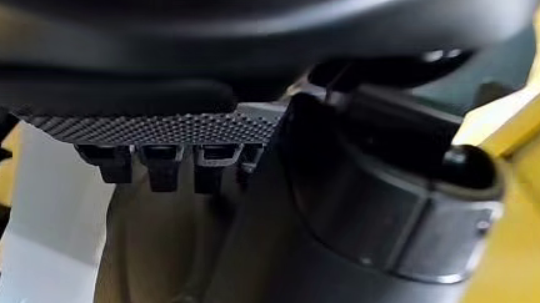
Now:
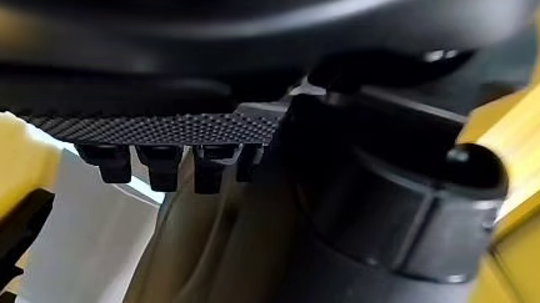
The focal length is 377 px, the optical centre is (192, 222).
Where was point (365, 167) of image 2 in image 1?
on the gripper
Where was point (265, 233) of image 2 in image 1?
on the gripper
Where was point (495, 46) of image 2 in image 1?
on the gripper
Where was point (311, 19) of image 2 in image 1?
on the gripper
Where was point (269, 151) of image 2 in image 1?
on the gripper
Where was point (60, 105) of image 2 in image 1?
on the gripper
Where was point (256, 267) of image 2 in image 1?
on the gripper
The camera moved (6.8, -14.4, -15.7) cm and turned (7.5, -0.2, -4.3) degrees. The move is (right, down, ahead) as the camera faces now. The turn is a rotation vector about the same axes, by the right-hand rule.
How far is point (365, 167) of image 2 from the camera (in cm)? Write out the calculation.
Same point in image 1: it moves with the camera, so can't triangulate
Estimated depth ≈ 4.9 cm
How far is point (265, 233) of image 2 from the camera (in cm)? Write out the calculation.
Same point in image 1: it moves with the camera, so can't triangulate
Estimated depth ≈ 6.4 cm
